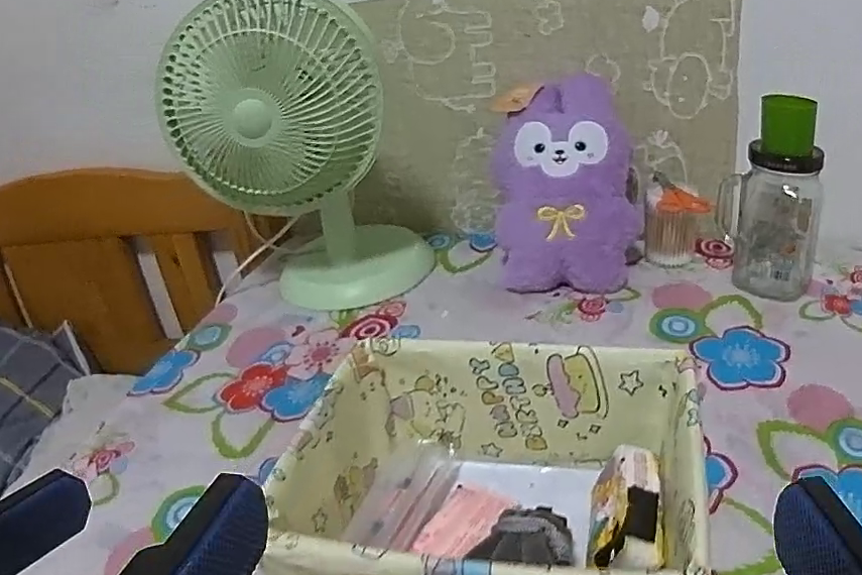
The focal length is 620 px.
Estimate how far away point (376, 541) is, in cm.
30.7
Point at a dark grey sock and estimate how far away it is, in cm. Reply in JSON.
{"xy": [530, 535], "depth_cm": 29.8}
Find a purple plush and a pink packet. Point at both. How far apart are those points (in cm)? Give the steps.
Purple plush: at (566, 200), depth: about 57.6 cm
Pink packet: at (460, 523), depth: about 34.1 cm
Difference across the image: about 23.6 cm
Depth difference = 57.6 - 34.1 = 23.5 cm
Straight-line distance = sqrt(difference across the image^2 + depth difference^2) = sqrt(23.6^2 + 23.5^2) = 33.3 cm
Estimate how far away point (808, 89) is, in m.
0.594
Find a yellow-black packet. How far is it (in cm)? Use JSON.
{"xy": [626, 507], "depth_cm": 29.1}
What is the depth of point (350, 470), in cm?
33.3
